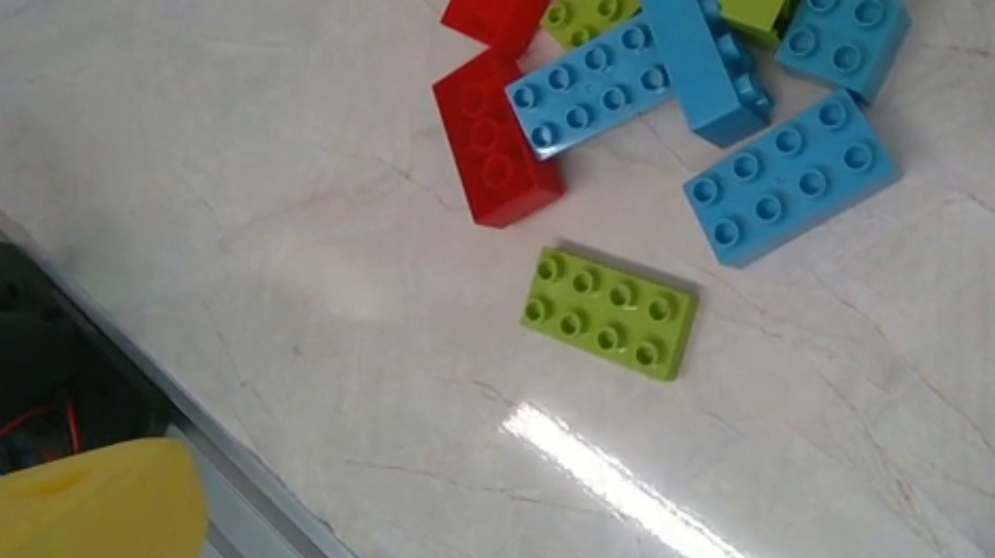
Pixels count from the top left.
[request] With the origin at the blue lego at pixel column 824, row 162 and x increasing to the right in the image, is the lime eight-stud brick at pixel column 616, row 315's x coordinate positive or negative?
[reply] negative
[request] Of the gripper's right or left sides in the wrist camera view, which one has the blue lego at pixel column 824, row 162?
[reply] right
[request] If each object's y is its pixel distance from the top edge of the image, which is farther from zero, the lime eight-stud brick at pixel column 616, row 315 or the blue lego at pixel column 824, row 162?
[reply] the lime eight-stud brick
